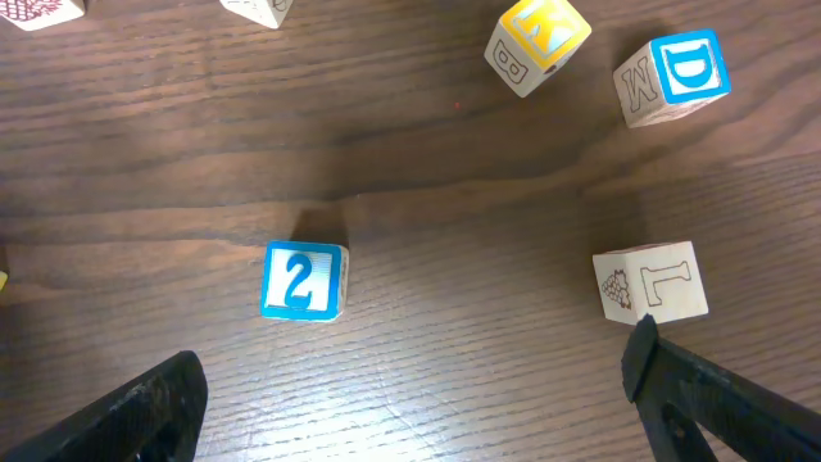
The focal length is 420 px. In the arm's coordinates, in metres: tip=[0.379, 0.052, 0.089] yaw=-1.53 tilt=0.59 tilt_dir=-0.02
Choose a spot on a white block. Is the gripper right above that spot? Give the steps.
White block: at (648, 276)
Spot straight below the gripper: (398, 338)
Offset right in the image ≈ 0.101 m
Offset up in the image ≈ 0.028 m
Image right, in the arm's axes = (cos(yaw), sin(yaw)) = (cos(-1.53), sin(-1.53)) = (0.041, -0.999)
Image up, in the arm's axes = (-sin(yaw), cos(yaw)) = (0.999, 0.041)
Move = offset right × image right + offset up × image up = 0.101 × (0.041, -0.999) + 0.028 × (0.999, 0.041) = (0.032, -0.100) m
Goal = tip + move = (0.379, 0.052) + (0.032, -0.100) = (0.411, -0.048) m
Distance to move = √(0.032² + (-0.100)²) = 0.105 m
Lined up (within 0.02 m)? 0.105 ≥ 0.02, so no
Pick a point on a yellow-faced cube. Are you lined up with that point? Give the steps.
Yellow-faced cube: at (543, 30)
Spot straight below the gripper: (398, 338)
Offset right in the image ≈ 0.059 m
Offset up in the image ≈ 0.133 m
Image right, in the arm's axes = (cos(yaw), sin(yaw)) = (cos(-1.53), sin(-1.53)) = (0.041, -0.999)
Image up, in the arm's axes = (-sin(yaw), cos(yaw)) = (0.999, 0.041)
Move = offset right × image right + offset up × image up = 0.059 × (0.041, -0.999) + 0.133 × (0.999, 0.041) = (0.135, -0.053) m
Goal = tip + move = (0.379, 0.052) + (0.135, -0.053) = (0.514, -0.001) m
Distance to move = √(0.135² + (-0.053)²) = 0.145 m
Lined up (within 0.02 m)? 0.145 ≥ 0.02, so no
